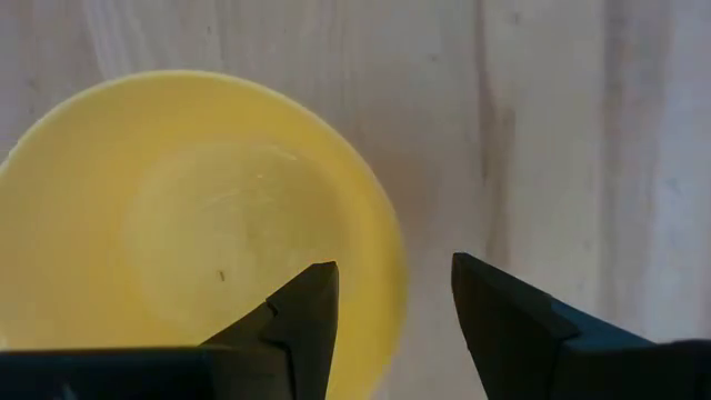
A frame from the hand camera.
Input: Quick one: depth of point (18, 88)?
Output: Approx. 132 millimetres.
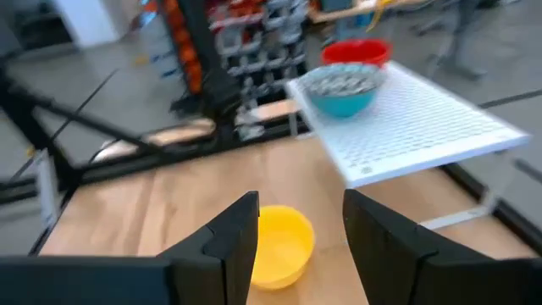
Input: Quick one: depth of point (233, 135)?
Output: Approx. 630 millimetres.
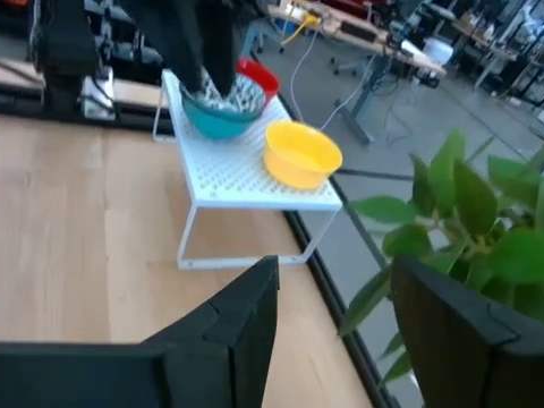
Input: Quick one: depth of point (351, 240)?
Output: Approx. 2090 millimetres.
